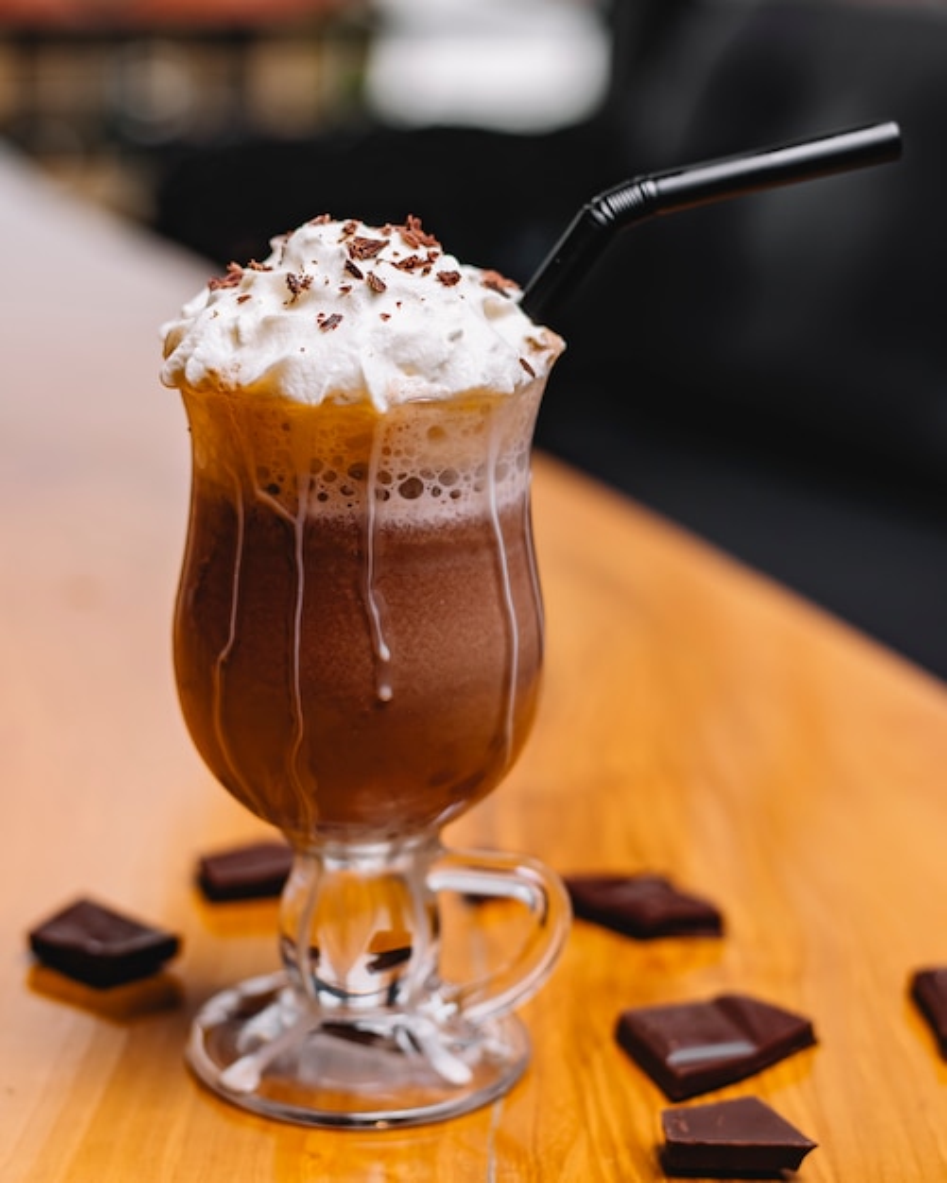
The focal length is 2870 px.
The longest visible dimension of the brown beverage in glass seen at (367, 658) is 168 mm.
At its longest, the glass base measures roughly 66 mm.
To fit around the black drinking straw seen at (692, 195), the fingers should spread 7 mm.
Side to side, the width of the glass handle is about 29 mm.
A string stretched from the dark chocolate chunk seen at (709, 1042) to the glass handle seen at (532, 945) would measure 40 mm.
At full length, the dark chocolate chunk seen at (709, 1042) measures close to 38 mm.
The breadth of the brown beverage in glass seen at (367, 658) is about 68 mm.
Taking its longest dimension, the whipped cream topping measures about 72 mm.
